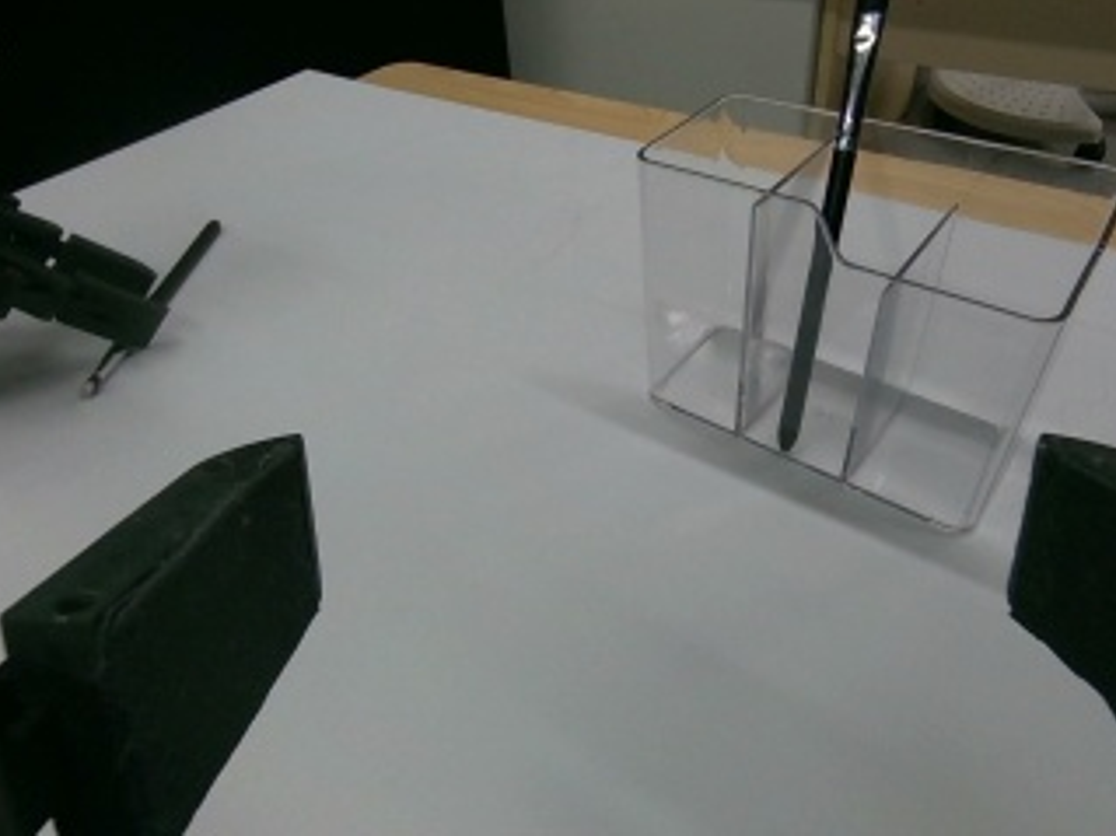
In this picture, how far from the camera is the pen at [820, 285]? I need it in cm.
~21.7 centimeters.
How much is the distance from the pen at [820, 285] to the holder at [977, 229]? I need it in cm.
~6.5 centimeters.
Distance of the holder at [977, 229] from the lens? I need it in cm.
~23.9 centimeters.
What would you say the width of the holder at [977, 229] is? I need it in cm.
~12.5 centimeters.
